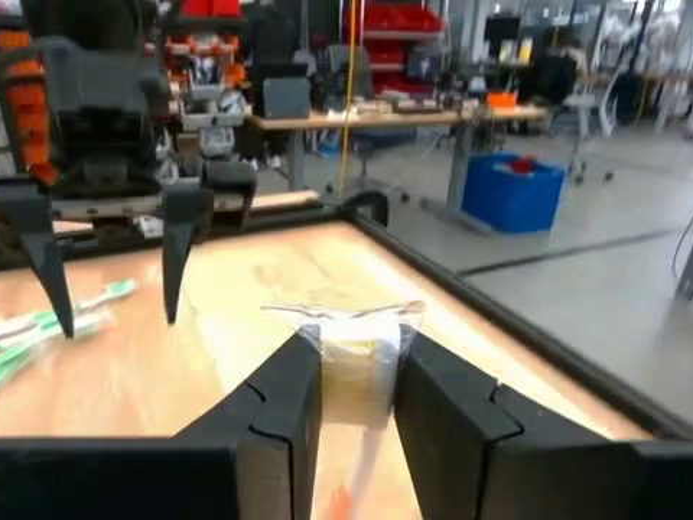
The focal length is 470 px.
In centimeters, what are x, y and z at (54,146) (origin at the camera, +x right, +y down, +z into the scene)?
(-16.7, -6.5, 25.2)

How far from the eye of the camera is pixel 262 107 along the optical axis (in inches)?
87.72

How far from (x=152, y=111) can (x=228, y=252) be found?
0.438 metres

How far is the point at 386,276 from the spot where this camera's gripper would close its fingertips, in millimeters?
518

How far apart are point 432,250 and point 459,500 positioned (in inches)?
109.50

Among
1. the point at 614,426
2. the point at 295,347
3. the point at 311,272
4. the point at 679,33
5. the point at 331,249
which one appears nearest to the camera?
the point at 295,347

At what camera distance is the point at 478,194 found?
318.4 centimetres

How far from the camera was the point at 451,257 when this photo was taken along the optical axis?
2712 millimetres

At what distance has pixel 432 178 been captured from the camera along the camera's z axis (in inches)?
156.89

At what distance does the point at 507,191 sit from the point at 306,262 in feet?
8.581

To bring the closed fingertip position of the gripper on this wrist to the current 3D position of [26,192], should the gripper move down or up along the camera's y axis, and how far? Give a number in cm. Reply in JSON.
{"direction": "up", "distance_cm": 5.5}

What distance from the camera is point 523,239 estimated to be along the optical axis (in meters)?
3.033

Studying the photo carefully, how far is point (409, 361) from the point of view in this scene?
3.46 inches

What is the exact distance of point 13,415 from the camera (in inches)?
14.14

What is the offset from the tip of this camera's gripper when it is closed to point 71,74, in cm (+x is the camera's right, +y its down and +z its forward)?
(-13.8, -11.1, 11.0)

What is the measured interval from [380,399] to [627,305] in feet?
8.496

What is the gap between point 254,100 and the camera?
2.273 meters

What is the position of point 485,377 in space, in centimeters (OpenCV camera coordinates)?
(2.3, 1.9, 7.8)

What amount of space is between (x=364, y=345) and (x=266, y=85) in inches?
89.65

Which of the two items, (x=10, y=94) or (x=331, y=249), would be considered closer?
(x=331, y=249)

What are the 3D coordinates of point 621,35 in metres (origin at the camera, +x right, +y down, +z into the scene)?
(2.923, -2.399, 5.204)

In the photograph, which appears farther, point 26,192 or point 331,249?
point 331,249

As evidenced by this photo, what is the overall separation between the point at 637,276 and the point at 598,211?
1.087m

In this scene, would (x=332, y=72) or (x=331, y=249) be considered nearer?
(x=331, y=249)

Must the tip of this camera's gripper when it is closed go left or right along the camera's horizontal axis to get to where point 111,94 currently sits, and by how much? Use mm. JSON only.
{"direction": "left", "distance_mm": 121}

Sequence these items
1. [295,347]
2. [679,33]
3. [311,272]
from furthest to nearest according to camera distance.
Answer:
[679,33], [311,272], [295,347]

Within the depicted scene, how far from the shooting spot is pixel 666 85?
210.79 inches
